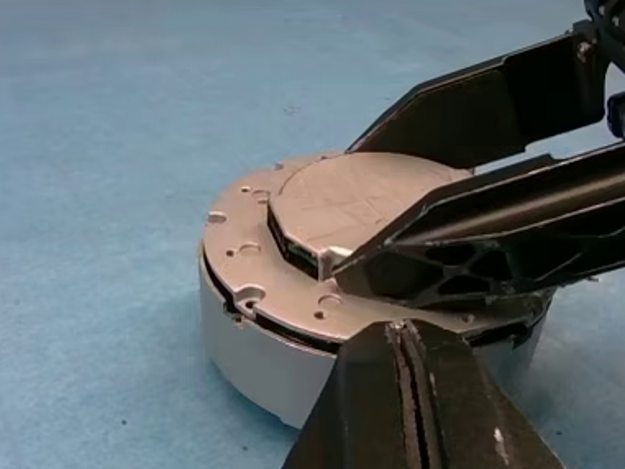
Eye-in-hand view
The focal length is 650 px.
> Check whether the distance from the camera to the surface at (492,279) is below 20 cm. Write 1 for yes and 0 for no.
1
> I want to know how far the surface at (302,133) is from the camera. I need it in cm.
34 cm
> Compute the depth of the surface at (9,186) in camera coordinates. I need it in cm.
27 cm
> Guess how far the surface at (309,202) is from the lens. I need it in cm.
16 cm
